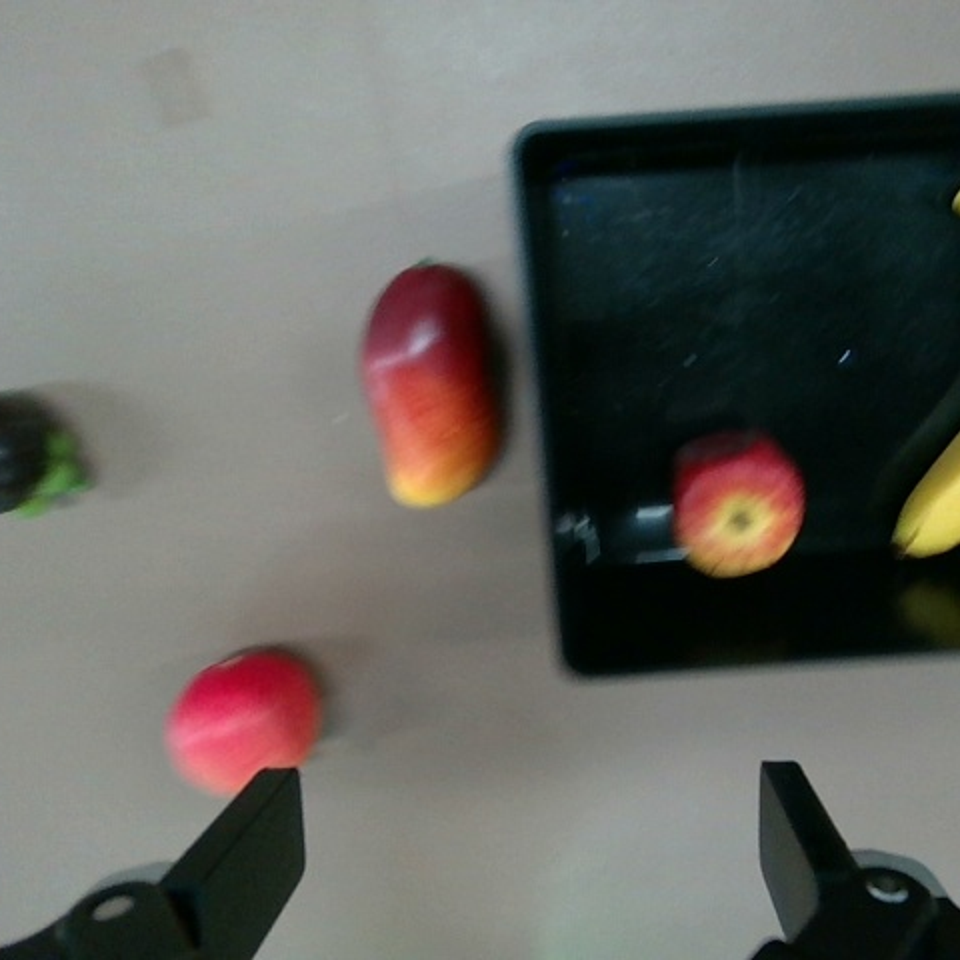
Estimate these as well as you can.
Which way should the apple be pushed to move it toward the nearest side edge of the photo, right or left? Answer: right
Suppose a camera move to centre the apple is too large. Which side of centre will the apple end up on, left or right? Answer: left
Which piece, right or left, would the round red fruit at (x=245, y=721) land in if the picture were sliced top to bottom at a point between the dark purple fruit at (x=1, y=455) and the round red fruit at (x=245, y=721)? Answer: right
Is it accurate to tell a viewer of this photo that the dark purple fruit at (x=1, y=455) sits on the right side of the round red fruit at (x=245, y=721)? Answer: no
